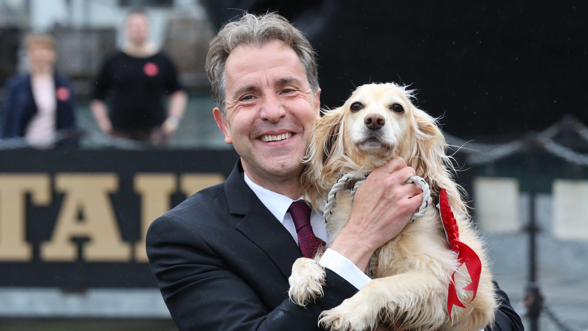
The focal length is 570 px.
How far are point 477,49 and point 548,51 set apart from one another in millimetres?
842

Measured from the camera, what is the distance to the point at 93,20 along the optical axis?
33.9 feet

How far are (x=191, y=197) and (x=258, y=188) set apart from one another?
31cm

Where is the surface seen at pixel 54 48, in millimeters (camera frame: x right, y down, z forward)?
(-2734, -1337, 6562)

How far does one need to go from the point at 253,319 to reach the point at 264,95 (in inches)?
37.9

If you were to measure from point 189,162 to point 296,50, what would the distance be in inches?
124

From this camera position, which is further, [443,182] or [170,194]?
[170,194]

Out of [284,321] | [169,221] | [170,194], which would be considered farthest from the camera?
[170,194]

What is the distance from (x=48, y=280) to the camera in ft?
18.6

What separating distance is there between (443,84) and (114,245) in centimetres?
392

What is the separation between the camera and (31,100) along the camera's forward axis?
6398 millimetres

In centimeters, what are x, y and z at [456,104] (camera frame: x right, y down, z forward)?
(184, -69, 648)

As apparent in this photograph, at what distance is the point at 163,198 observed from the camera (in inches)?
219

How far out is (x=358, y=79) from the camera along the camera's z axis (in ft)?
20.2

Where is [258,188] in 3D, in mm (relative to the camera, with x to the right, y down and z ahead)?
(-160, 103, 2607)

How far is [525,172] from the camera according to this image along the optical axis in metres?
5.98

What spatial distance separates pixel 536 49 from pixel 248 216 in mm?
5064

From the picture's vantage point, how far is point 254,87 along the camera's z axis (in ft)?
8.21

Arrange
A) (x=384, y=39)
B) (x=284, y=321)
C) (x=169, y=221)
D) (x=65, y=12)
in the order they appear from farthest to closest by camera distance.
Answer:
(x=65, y=12)
(x=384, y=39)
(x=169, y=221)
(x=284, y=321)

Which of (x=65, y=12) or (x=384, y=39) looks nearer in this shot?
(x=384, y=39)

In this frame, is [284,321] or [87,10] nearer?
[284,321]

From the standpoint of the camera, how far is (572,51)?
6.41m

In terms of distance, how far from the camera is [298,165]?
256cm
